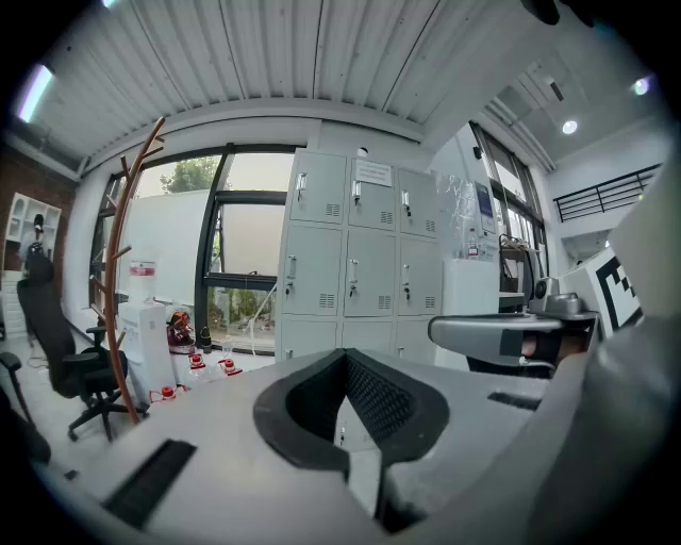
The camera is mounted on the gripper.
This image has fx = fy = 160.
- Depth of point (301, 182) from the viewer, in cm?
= 75.5
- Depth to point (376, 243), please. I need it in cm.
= 80.1
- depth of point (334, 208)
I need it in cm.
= 77.6
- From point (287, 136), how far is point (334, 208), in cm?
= 141.3
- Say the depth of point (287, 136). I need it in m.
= 1.398
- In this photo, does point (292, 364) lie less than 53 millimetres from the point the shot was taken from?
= No.
